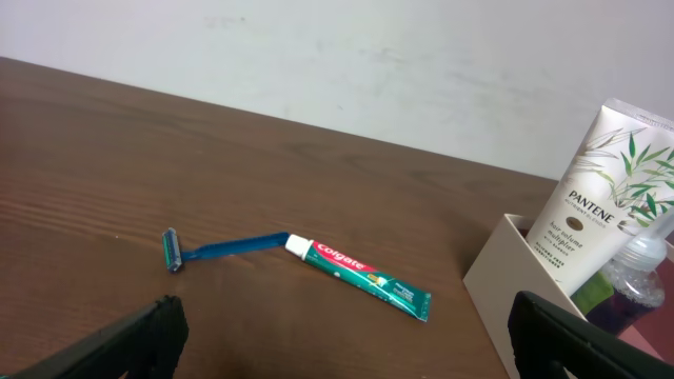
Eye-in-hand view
Would the bottle at pixel (x=637, y=276) be left of centre in a horizontally flipped copy of this image?
=> yes
Tracing a straight line with your finger from the razor at pixel (x=211, y=251) toward the bottle at pixel (x=637, y=276), do you move left or right?
=> right
A lid slides in horizontally and hides the razor at pixel (x=211, y=251) only after hiding the tube at pixel (x=362, y=276). From which side of the image does it enter: left or right?
=> right
